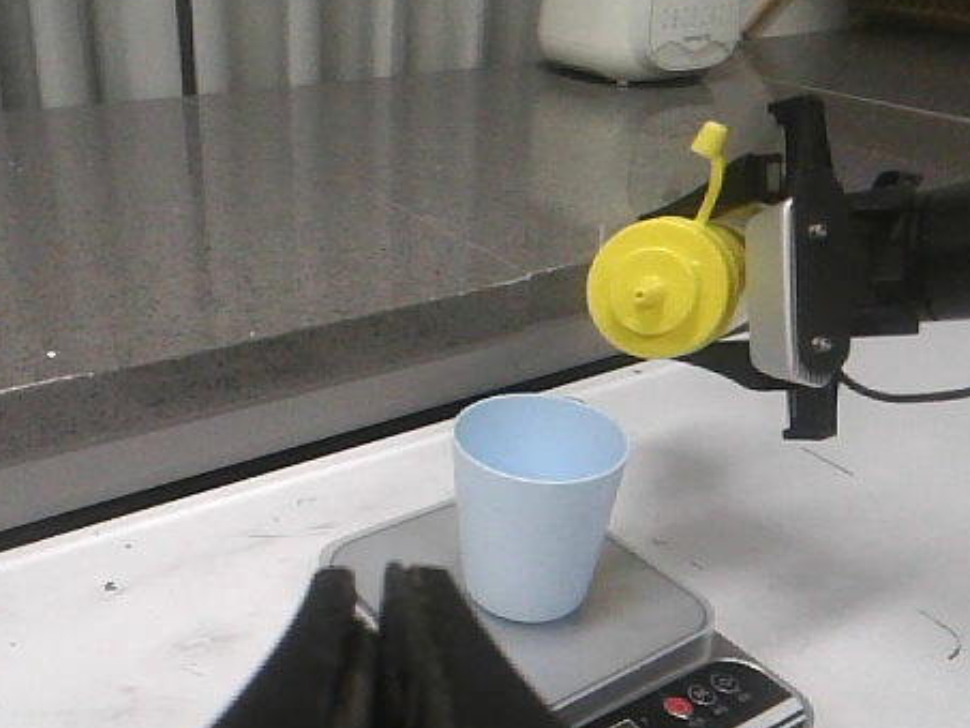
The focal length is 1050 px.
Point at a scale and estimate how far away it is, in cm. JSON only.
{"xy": [673, 630], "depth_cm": 47.3}
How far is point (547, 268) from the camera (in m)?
0.710
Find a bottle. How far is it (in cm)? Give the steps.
Pixel: (664, 287)
Edge pixels: (649, 218), (742, 297)
Apparent size = √((742 - 649)² + (297 - 218)²) = 122 px
True size ≈ 5.2 cm
Distance = focal length × true size / apparent size = 1050 × 5.2 / 122 = 44.8 cm
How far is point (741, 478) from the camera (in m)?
0.657
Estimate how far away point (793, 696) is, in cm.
45.8
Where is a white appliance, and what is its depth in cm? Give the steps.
Pixel: (643, 3)
Edge pixels: (540, 10), (744, 10)
Apparent size = 744 - 540 = 204 px
True size ≈ 23.9 cm
Distance = focal length × true size / apparent size = 1050 × 23.9 / 204 = 123.0 cm
